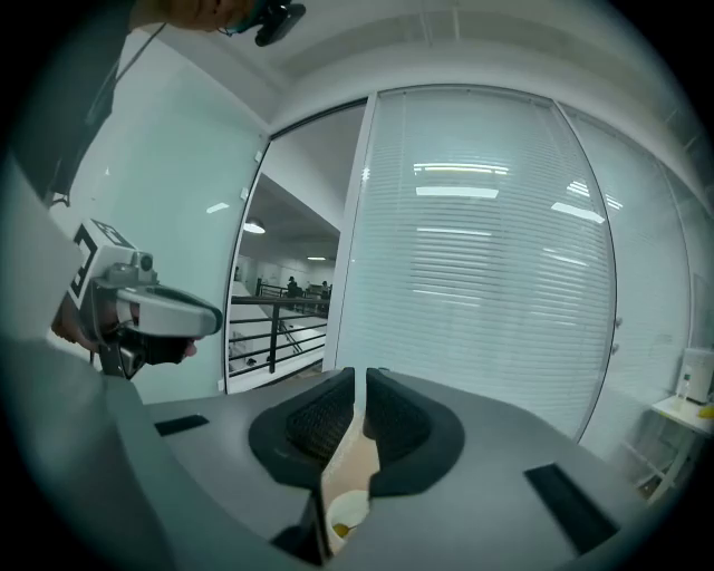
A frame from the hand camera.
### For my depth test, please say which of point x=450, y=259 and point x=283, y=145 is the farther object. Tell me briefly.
Of the pair point x=450, y=259 and point x=283, y=145, the one farther out is point x=283, y=145.

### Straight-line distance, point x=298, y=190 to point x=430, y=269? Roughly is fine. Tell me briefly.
Taking depth into account, point x=298, y=190 and point x=430, y=269 are 1733 millimetres apart.

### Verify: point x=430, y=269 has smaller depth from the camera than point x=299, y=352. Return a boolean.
True

